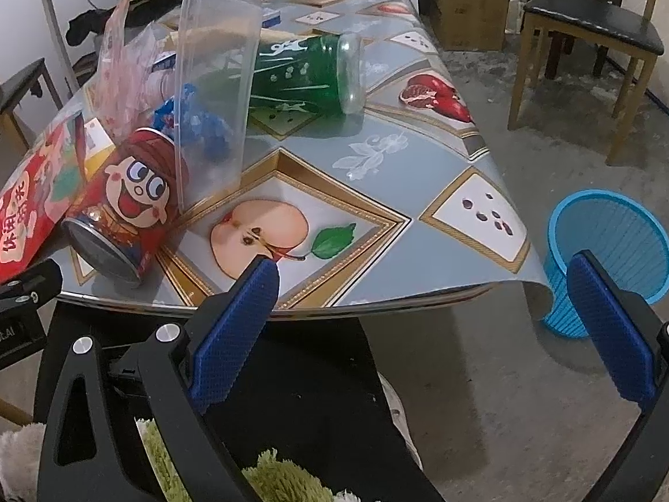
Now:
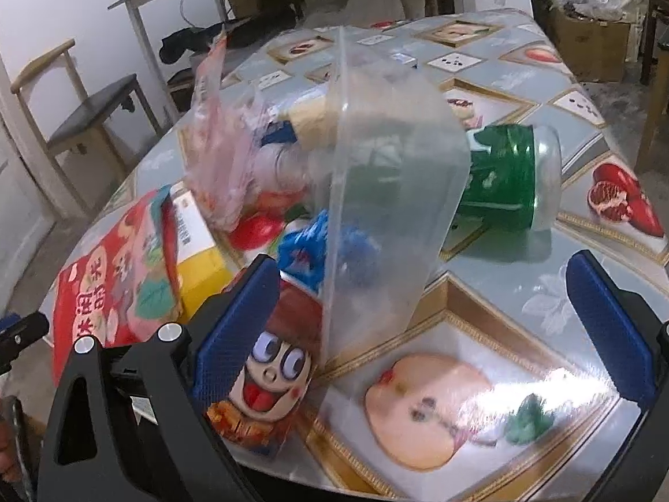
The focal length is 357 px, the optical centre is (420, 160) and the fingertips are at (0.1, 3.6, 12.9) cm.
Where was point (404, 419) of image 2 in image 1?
[237, 244]
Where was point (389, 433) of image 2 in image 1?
[224, 255]
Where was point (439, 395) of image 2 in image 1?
[264, 226]
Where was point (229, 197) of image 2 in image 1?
[125, 113]
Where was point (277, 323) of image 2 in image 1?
[148, 158]
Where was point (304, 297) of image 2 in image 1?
[166, 143]
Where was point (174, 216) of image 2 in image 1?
[83, 132]
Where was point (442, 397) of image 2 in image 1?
[266, 227]
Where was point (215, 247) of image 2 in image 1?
[113, 145]
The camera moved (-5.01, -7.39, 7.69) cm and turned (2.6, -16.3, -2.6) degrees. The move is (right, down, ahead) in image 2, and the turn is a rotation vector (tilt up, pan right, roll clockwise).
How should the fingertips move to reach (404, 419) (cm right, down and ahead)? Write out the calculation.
Same point in image 1: (237, 244)
Lens distortion: too large to triangulate
Depth by eye ≈ 14.8 cm
Right of the camera ≈ -0.8 cm
Down from the camera ≈ 13.4 cm
Offset = (right, down, depth) - fingertips = (-0.8, 13.4, 14.8) - (0.1, 3.6, 12.9) = (-0.9, 9.8, 1.9) cm
Would closing now pinch that exact spot? no
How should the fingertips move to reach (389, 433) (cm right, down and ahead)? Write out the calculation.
Same point in image 1: (224, 255)
Lens distortion: too large to triangulate
Depth by eye ≈ 14.2 cm
Right of the camera ≈ -1.6 cm
Down from the camera ≈ 14.0 cm
Offset = (right, down, depth) - fingertips = (-1.6, 14.0, 14.2) - (0.1, 3.6, 12.9) = (-1.7, 10.4, 1.3) cm
Would closing now pinch that exact spot? no
